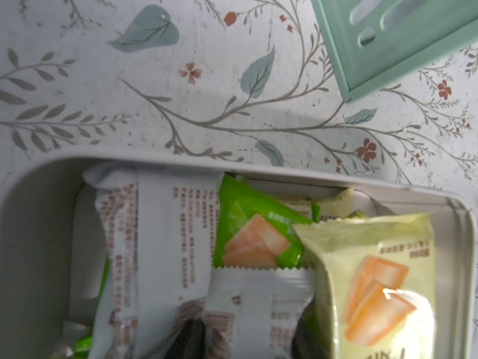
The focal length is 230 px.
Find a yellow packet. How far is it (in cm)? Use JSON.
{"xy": [376, 255], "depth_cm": 8.1}
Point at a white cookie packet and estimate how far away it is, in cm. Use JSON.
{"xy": [158, 208], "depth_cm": 7.9}
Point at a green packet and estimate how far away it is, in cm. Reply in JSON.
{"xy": [257, 239], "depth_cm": 9.4}
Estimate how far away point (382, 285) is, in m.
0.082
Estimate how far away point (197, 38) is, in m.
0.122
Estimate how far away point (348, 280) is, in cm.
8.0
